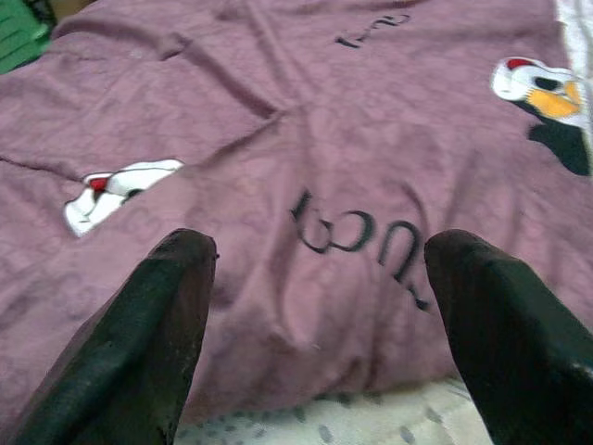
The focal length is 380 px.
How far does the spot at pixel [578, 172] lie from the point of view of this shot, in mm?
253 millimetres.
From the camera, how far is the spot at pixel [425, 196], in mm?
169 millimetres.
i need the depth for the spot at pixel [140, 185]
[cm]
22.8 centimetres.
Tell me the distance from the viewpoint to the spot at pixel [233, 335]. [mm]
137 millimetres.
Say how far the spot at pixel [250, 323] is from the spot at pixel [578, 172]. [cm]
24.7 centimetres.
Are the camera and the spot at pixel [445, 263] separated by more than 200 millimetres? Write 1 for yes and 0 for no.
0
